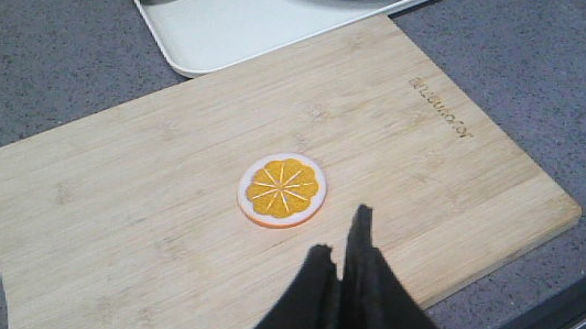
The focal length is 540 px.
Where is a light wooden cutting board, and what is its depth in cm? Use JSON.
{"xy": [137, 272], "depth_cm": 31.5}
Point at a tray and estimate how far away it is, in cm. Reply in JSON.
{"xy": [237, 15], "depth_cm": 49.3}
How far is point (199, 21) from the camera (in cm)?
48.8
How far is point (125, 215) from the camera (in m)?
0.341
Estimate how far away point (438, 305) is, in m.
0.311
